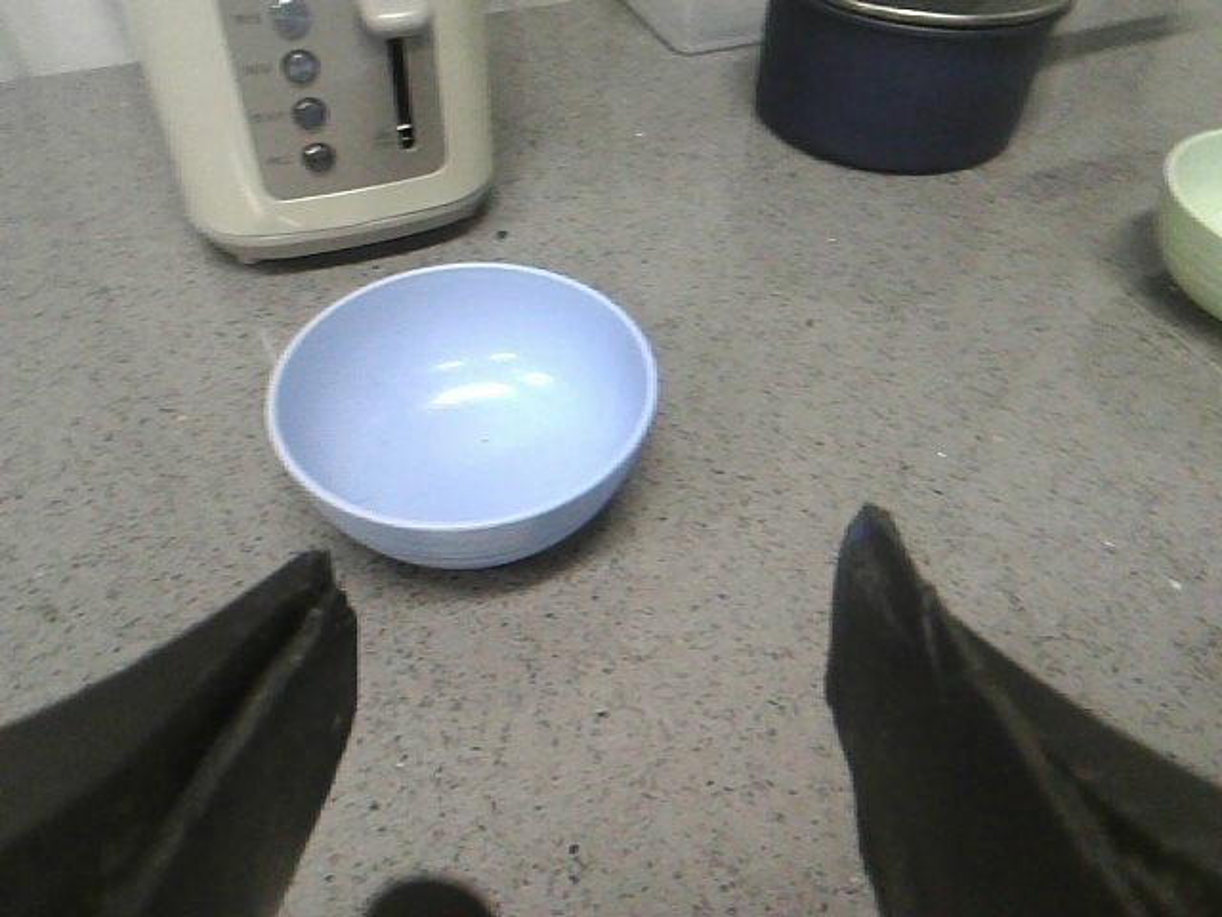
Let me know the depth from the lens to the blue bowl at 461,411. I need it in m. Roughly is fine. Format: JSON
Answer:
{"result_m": 0.38}
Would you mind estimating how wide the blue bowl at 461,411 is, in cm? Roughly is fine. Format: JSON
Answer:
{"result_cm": 13}
